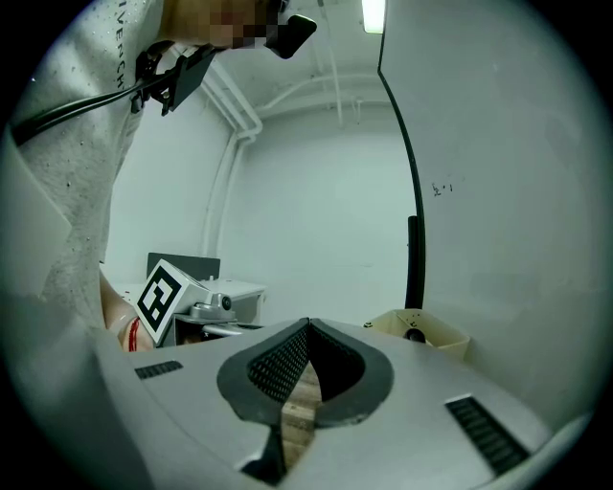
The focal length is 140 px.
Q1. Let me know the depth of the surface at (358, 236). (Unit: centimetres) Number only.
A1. 151.8

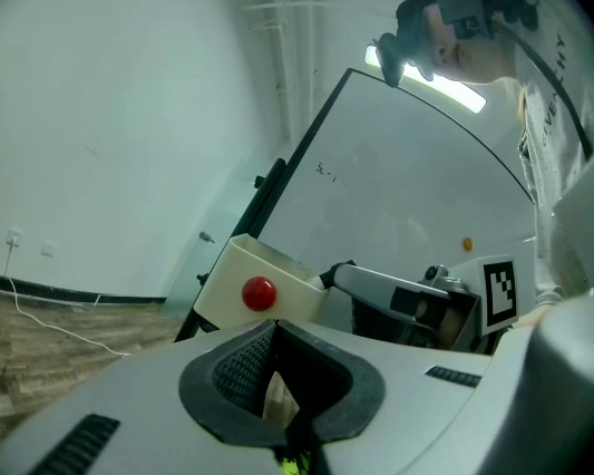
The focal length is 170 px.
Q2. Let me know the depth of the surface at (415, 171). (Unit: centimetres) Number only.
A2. 35.5

